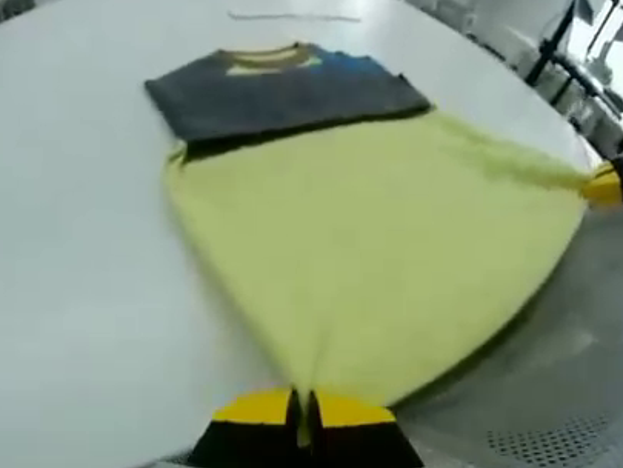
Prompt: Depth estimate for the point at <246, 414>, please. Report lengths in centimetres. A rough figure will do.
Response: ~9 cm

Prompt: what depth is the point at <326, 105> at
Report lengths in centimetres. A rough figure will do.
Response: ~33 cm

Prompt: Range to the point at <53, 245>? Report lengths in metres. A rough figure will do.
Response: ~0.19 m

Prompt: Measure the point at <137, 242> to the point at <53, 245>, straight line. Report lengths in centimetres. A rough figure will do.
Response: ~7 cm

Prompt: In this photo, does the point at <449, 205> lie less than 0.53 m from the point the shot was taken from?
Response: Yes

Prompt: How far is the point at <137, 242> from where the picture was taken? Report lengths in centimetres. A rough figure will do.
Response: ~21 cm

